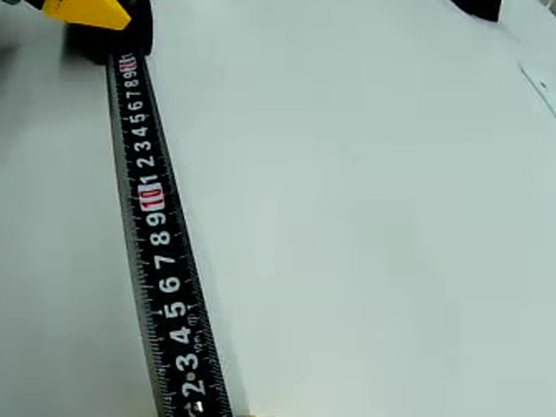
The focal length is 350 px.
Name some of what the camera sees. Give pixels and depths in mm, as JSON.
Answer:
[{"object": "blade", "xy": [165, 291], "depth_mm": 116}]

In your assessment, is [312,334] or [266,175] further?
[266,175]

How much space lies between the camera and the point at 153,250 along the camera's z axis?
0.406 ft

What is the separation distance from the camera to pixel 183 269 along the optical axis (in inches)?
4.78

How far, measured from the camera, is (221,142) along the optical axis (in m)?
0.17

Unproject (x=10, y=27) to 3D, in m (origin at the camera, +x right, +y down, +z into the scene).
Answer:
(-0.226, -0.176, 0.218)

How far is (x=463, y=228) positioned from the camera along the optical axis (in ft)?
0.58

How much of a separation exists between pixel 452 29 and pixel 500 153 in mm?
156

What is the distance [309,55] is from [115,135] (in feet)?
0.43

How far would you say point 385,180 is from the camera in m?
0.18

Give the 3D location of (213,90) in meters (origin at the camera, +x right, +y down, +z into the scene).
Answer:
(-0.034, -0.067, 0.188)

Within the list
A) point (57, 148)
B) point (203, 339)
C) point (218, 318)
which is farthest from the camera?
point (57, 148)

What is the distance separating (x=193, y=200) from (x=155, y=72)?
92 mm

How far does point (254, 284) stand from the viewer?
0.14 m

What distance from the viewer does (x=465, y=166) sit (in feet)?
0.65

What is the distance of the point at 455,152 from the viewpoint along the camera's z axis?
20.2 centimetres

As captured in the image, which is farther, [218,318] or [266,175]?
[266,175]

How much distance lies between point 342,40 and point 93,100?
0.17 meters
